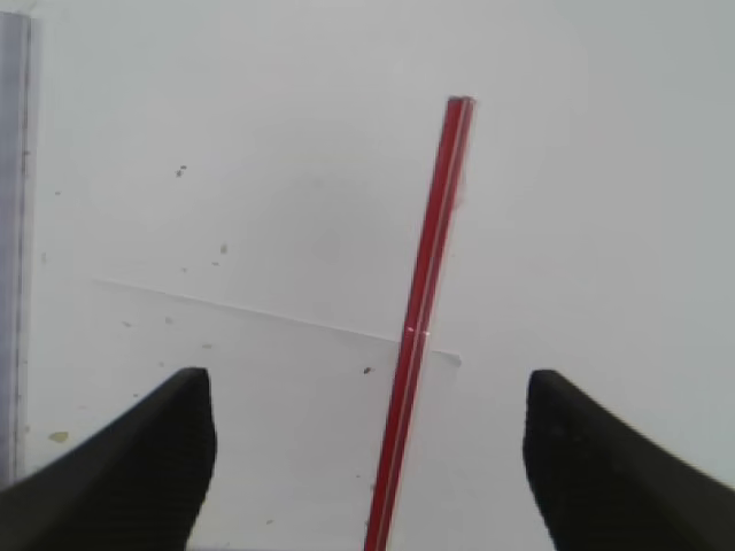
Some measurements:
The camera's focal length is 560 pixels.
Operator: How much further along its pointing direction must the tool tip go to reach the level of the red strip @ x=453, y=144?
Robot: Something like 12.4 centimeters.
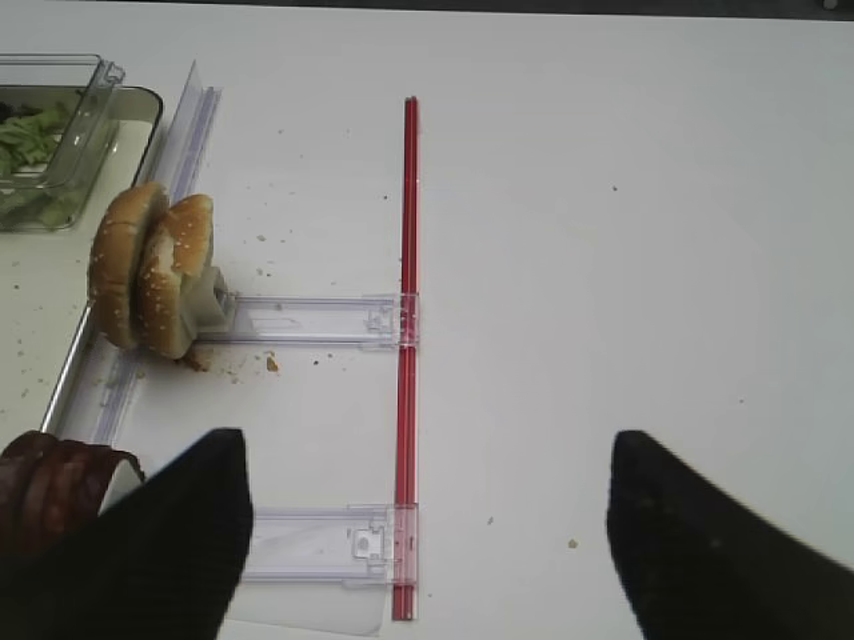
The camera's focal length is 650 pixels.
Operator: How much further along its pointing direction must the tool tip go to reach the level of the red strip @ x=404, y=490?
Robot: Something like 18.4 centimeters.
